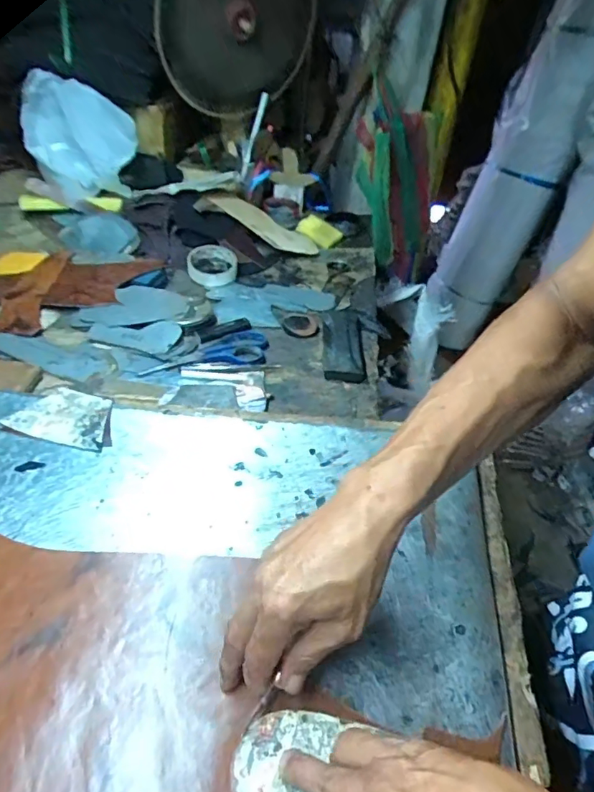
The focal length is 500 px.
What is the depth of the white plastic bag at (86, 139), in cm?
101.4
